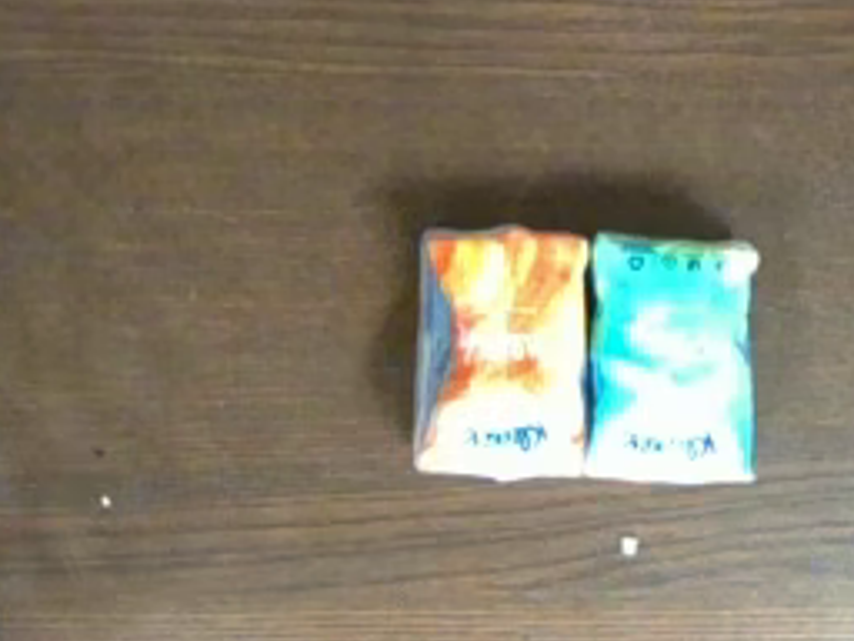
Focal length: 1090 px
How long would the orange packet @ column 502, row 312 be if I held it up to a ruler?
~77 millimeters.
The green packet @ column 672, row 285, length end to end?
~73 millimeters.
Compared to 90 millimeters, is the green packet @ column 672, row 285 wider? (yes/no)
No.
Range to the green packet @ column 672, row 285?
~325 millimeters.
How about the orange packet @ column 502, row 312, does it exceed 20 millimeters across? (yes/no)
Yes.
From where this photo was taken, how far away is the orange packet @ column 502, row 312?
~327 millimeters.
